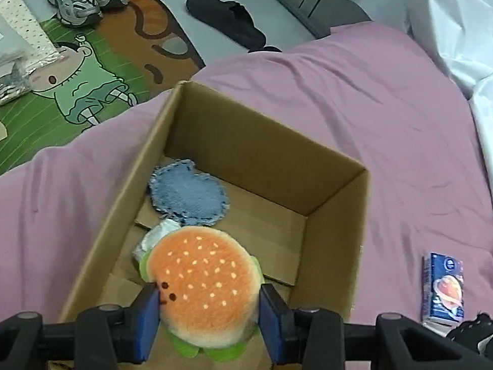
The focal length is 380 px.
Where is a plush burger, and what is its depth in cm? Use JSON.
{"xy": [204, 287], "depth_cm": 13.8}
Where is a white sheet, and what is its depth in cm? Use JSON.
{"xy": [492, 17], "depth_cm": 54.1}
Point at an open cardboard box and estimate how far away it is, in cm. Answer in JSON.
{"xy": [335, 219], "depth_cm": 27.4}
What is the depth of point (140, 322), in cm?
10.5
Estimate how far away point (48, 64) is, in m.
0.855
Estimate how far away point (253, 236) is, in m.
0.309
